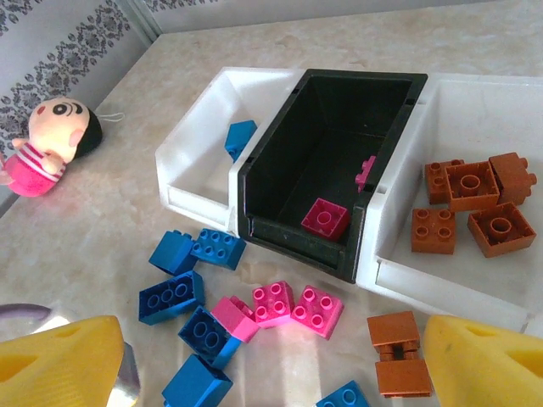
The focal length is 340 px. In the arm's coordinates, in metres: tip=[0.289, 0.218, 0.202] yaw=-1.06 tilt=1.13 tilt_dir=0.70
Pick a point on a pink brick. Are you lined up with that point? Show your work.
Pink brick: at (231, 317)
Where the gripper would land, going straight down: (371, 404)
Offset right in the picture: about -0.099 m
Offset up in the picture: about 0.065 m
Picture right, in the arm's axes = (cos(yaw), sin(yaw)) = (cos(-1.06), sin(-1.06)) = (0.489, -0.872)
Picture up, in the arm's axes = (-sin(yaw), cos(yaw)) = (0.872, 0.489)
Move = offset right * picture right + offset up * picture up = -0.099 * (0.489, -0.872) + 0.065 * (0.872, 0.489) = (0.008, 0.118) m
Target = tip + move = (0.289, 0.218) + (0.008, 0.118) = (0.297, 0.336) m
Length of the move = sqrt(0.008^2 + 0.118^2) = 0.118 m
Lined up (within 0.02 m)? 0.118 >= 0.02, so no
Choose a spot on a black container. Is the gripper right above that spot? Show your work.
Black container: at (342, 118)
Where the gripper would land, going straight down: (371, 404)
Offset right in the picture: about 0.021 m, after correcting for the viewing angle (in raw pixels, the point is left of the landing spot)
Offset up in the picture: about 0.269 m
Picture right, in the arm's axes = (cos(yaw), sin(yaw)) = (cos(-1.06), sin(-1.06)) = (0.489, -0.872)
Picture up, in the arm's axes = (-sin(yaw), cos(yaw)) = (0.872, 0.489)
Move = offset right * picture right + offset up * picture up = 0.021 * (0.489, -0.872) + 0.269 * (0.872, 0.489) = (0.245, 0.113) m
Target = tip + move = (0.289, 0.218) + (0.245, 0.113) = (0.534, 0.331) m
Length of the move = sqrt(0.245^2 + 0.113^2) = 0.270 m
Lined up (within 0.02 m)? 0.270 >= 0.02, so no
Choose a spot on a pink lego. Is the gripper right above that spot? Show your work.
Pink lego: at (317, 311)
Where the gripper would land, going straight down: (371, 404)
Offset right in the picture: about -0.028 m
Offset up in the picture: about 0.065 m
Picture right, in the arm's axes = (cos(yaw), sin(yaw)) = (cos(-1.06), sin(-1.06)) = (0.489, -0.872)
Picture up, in the arm's axes = (-sin(yaw), cos(yaw)) = (0.872, 0.489)
Move = offset right * picture right + offset up * picture up = -0.028 * (0.489, -0.872) + 0.065 * (0.872, 0.489) = (0.043, 0.056) m
Target = tip + move = (0.289, 0.218) + (0.043, 0.056) = (0.332, 0.274) m
Length of the move = sqrt(0.043^2 + 0.056^2) = 0.071 m
Lined up (within 0.02 m)? 0.071 >= 0.02, so no
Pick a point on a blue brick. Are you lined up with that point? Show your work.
Blue brick: at (178, 296)
Where the gripper would land, going straight down: (371, 404)
Offset right in the picture: about -0.163 m
Offset up in the picture: about 0.096 m
Picture right, in the arm's axes = (cos(yaw), sin(yaw)) = (cos(-1.06), sin(-1.06)) = (0.489, -0.872)
Picture up, in the arm's axes = (-sin(yaw), cos(yaw)) = (0.872, 0.489)
Move = offset right * picture right + offset up * picture up = -0.163 * (0.489, -0.872) + 0.096 * (0.872, 0.489) = (0.004, 0.189) m
Target = tip + move = (0.289, 0.218) + (0.004, 0.189) = (0.293, 0.407) m
Length of the move = sqrt(0.004^2 + 0.189^2) = 0.189 m
Lined up (within 0.02 m)? 0.189 >= 0.02, so no
